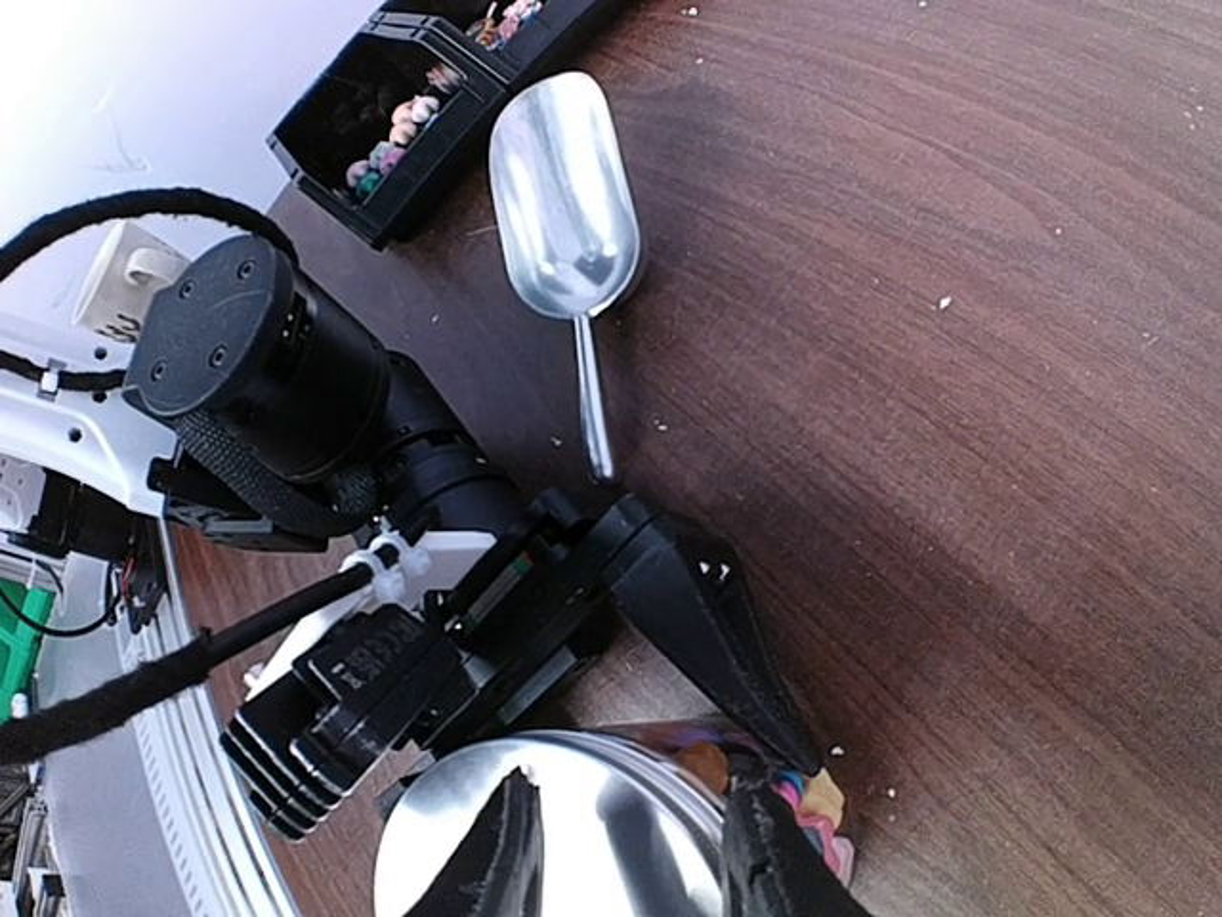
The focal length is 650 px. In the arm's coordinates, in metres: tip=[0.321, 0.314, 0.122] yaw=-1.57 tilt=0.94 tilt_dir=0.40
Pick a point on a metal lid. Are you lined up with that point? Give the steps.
Metal lid: at (631, 830)
Where the gripper would land if lowered vertically: (653, 797)
Gap right in the image ≈ -0.004 m
Gap up in the image ≈ -0.006 m
Image right, in the arm's axes = (cos(yaw), sin(yaw)) = (cos(-1.57), sin(-1.57)) = (0.001, -1.000)
Image up, in the arm's axes = (-sin(yaw), cos(yaw)) = (1.000, 0.001)
Move = gap right × image right + gap up × image up = -0.004 × (0.001, -1.000) + (-0.006) × (1.000, 0.001) = (-0.006, 0.004) m
Goal = tip + move = (0.321, 0.314) + (-0.006, 0.004) = (0.315, 0.318) m
Distance to move = √((-0.006)² + 0.004²) = 0.007 m
Lined up (within 0.02 m)? 0.007 < 0.02, so yes
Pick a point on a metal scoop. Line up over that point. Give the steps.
Metal scoop: at (566, 218)
Where the gripper would land if lowered vertically: (653, 797)
Gap right in the image ≈ -0.059 m
Gap up in the image ≈ 0.203 m
Image right, in the arm's axes = (cos(yaw), sin(yaw)) = (cos(-1.57), sin(-1.57)) = (0.001, -1.000)
Image up, in the arm's axes = (-sin(yaw), cos(yaw)) = (1.000, 0.001)
Move = gap right × image right + gap up × image up = -0.059 × (0.001, -1.000) + 0.203 × (1.000, 0.001) = (0.203, 0.059) m
Goal = tip + move = (0.321, 0.314) + (0.203, 0.059) = (0.524, 0.373) m
Distance to move = √(0.203² + 0.059²) = 0.211 m
Lined up before moving (within 0.02 m)? 0.211 ≥ 0.02, so no
